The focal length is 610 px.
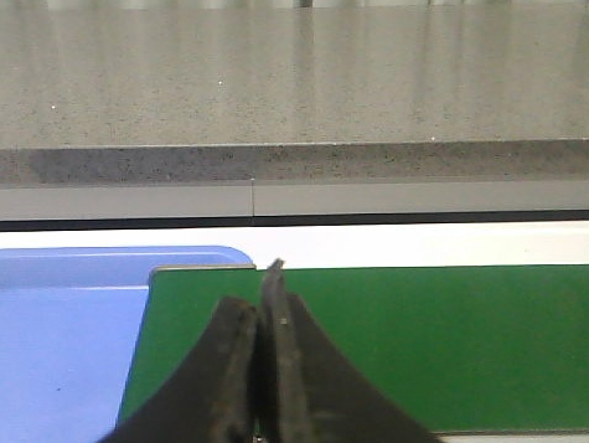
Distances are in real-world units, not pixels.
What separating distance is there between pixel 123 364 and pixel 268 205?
0.765 ft

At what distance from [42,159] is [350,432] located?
0.573 meters

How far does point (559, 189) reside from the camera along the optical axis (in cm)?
63.4

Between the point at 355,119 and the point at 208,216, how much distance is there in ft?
0.606

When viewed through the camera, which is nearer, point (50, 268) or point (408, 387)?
point (408, 387)

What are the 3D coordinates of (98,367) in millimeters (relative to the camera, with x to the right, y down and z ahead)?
(-146, 109, 453)

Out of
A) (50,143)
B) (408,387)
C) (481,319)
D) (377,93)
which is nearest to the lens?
(408,387)

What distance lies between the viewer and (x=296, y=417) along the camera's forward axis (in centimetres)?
7.3

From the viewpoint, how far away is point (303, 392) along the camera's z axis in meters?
0.076

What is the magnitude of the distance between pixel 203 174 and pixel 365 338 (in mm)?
275

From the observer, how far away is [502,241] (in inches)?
24.17

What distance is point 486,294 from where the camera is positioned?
1.409 ft

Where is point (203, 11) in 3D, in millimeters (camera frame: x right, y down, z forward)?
(-166, -385, 1096)

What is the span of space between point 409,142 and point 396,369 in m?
0.281

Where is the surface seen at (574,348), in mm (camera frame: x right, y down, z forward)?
(168, 76, 385)

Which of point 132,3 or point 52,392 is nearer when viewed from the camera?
point 52,392

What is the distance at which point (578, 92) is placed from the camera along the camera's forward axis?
702 mm

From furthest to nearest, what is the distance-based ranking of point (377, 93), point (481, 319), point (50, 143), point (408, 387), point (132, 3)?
point (132, 3), point (377, 93), point (50, 143), point (481, 319), point (408, 387)

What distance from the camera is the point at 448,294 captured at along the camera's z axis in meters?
0.430

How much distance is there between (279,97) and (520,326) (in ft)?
1.319

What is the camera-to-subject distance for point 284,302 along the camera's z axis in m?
0.103

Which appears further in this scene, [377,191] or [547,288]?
[377,191]

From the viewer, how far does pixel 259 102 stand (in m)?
0.687
